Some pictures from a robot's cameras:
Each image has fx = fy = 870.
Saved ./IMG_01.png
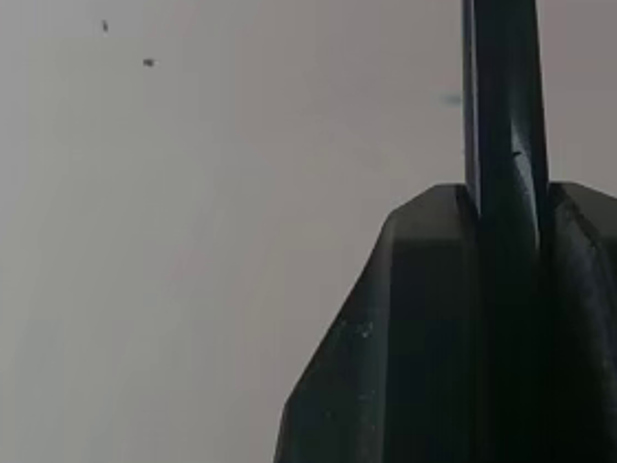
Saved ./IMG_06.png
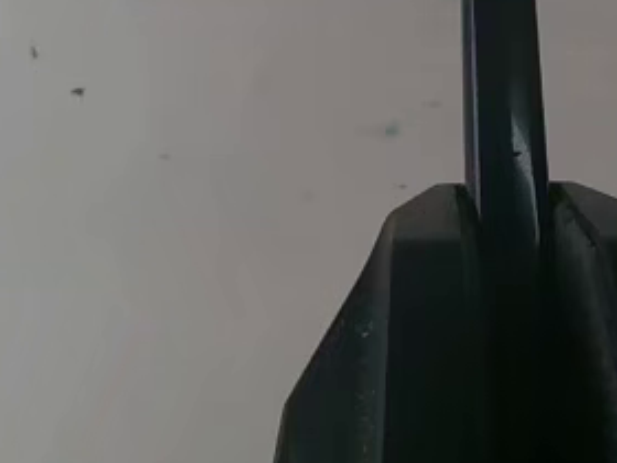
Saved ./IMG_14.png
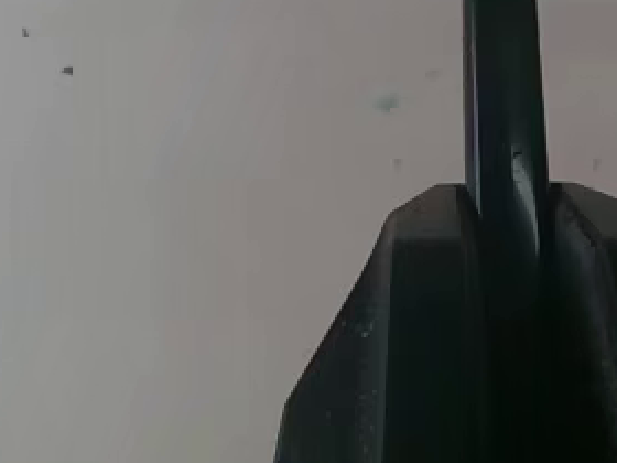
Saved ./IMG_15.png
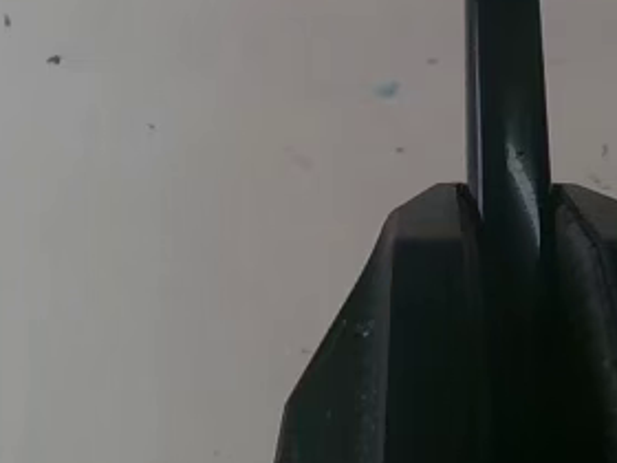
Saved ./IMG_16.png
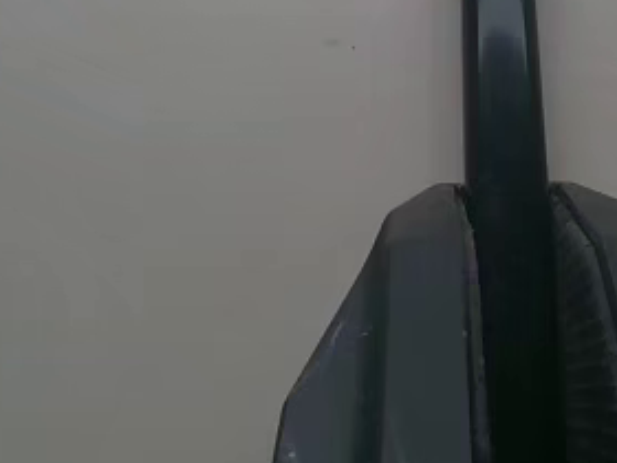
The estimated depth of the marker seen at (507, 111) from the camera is 0.096 m.
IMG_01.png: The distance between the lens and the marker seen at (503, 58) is 0.097 m.
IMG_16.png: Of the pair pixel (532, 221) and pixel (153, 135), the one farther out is pixel (153, 135).
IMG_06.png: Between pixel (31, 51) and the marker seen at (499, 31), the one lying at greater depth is pixel (31, 51).
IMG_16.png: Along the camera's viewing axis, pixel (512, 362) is 0.084 m out.
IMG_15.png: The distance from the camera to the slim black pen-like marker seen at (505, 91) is 0.092 m.
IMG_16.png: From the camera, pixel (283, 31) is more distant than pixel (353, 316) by 0.045 m.
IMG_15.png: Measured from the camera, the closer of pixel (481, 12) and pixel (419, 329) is pixel (419, 329).
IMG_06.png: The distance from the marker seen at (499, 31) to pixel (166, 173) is 0.115 m.
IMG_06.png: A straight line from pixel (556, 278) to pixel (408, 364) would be 0.024 m long.
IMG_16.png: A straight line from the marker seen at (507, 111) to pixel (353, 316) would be 0.035 m long.
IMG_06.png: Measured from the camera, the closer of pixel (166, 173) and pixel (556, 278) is pixel (556, 278).
